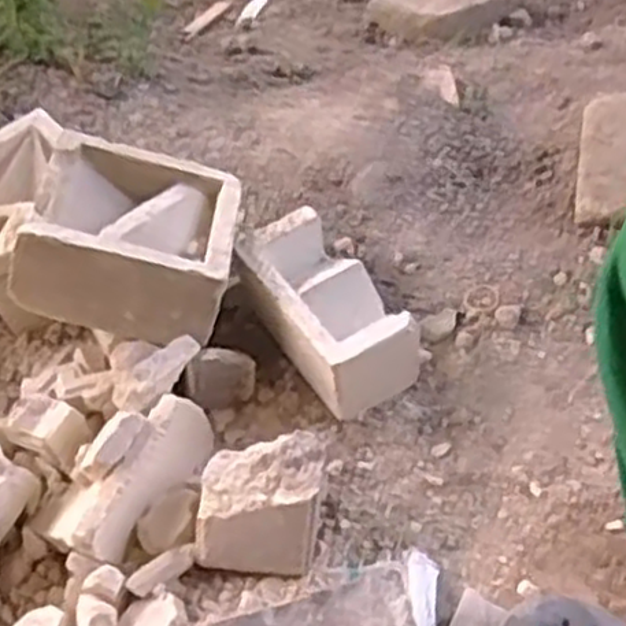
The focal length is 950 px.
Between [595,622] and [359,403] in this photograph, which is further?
[359,403]

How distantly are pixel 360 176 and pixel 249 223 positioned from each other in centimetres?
14.5

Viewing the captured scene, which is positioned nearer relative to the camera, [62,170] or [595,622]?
[595,622]

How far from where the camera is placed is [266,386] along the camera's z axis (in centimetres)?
100.7

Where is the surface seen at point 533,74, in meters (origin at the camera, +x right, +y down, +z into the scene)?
(0.301, -0.321, 1.301)

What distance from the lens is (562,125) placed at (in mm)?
1160

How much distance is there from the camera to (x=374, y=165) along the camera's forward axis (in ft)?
3.833

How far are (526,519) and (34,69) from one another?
3.014 ft

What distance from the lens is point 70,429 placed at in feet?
3.037

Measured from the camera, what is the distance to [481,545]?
84.9cm

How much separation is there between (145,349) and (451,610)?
1.283ft

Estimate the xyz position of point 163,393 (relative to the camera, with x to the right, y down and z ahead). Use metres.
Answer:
(-0.141, 0.078, 0.911)

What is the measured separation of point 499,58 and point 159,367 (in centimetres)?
76.2

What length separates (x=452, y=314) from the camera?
3.273 ft

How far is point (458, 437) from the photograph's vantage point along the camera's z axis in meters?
0.928

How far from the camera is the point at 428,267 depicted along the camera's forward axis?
106.4 centimetres

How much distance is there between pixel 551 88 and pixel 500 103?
6.6 cm

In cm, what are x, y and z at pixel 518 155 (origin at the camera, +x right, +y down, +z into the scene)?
(25.1, -19.0, 116.2)

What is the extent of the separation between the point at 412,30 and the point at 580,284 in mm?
692

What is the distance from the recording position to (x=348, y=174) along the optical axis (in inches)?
45.35
